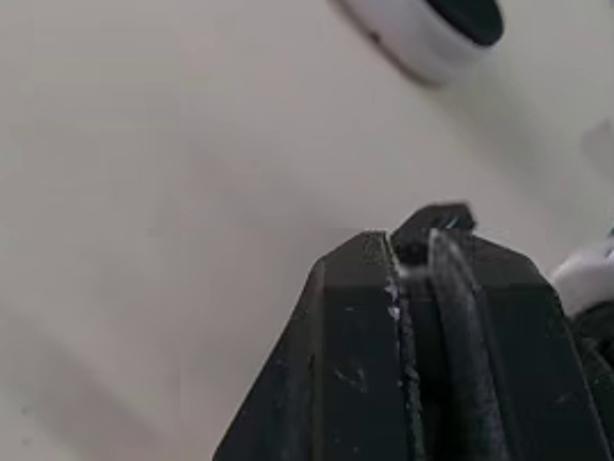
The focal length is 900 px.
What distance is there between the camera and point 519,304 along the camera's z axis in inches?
2.97

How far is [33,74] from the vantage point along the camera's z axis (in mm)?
195

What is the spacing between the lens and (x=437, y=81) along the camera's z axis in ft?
1.12

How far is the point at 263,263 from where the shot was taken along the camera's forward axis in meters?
0.22

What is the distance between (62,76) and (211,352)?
70 mm

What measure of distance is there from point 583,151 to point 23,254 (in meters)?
0.33

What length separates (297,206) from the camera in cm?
24.2

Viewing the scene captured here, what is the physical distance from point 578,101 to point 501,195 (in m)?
0.15

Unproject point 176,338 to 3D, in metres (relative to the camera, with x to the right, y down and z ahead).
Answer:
(-0.027, 0.022, 0.188)

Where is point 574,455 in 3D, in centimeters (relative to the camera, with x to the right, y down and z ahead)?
(1.9, 1.6, 6.3)

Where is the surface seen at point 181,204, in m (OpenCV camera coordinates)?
(-0.029, -0.006, 0.209)

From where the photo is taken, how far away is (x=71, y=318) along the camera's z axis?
0.17m

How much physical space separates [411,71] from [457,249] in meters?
0.26

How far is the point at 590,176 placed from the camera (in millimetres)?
428

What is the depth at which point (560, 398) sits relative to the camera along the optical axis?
0.07 meters

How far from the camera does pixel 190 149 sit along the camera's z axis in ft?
0.73

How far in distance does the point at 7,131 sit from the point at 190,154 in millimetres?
50

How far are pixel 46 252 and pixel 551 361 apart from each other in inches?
4.95
